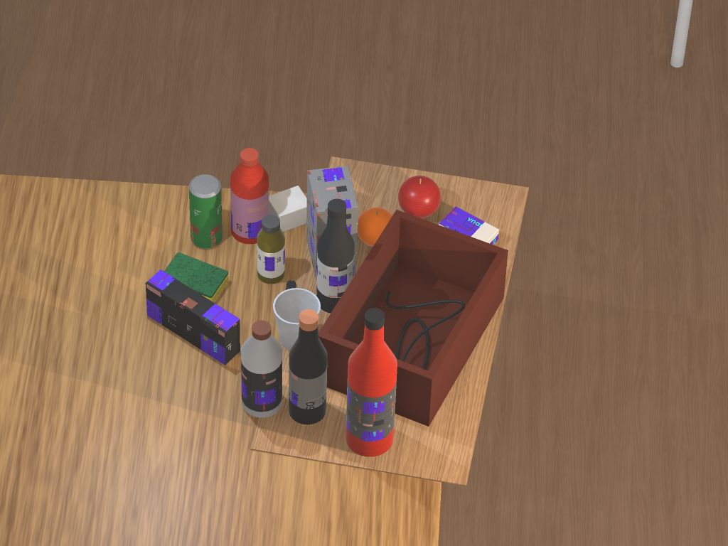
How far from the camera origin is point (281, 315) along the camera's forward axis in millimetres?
4635

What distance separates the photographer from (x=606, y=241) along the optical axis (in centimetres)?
593.7

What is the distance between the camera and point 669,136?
6.138 metres

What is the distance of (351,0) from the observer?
20.971 ft

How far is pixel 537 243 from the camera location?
592.8 centimetres

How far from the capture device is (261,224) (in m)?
4.653

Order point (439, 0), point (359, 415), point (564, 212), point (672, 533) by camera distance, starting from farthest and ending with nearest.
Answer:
1. point (439, 0)
2. point (564, 212)
3. point (672, 533)
4. point (359, 415)

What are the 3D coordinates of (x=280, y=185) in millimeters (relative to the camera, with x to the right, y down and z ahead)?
(-176, -184, 6017)

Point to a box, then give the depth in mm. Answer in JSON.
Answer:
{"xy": [193, 317], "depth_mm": 4591}

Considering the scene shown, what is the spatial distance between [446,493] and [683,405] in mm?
524

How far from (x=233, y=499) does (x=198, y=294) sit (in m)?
0.362

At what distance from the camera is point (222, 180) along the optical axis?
19.762 ft

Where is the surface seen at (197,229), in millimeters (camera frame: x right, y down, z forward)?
(-277, -73, 4747)

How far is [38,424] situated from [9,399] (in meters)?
0.069

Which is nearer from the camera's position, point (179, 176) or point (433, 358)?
point (433, 358)

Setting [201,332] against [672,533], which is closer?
[201,332]

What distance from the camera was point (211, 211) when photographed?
4.711 meters

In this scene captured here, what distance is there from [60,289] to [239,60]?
5.368 feet

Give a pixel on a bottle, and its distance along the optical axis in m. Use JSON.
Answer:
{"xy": [334, 257], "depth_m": 4.589}
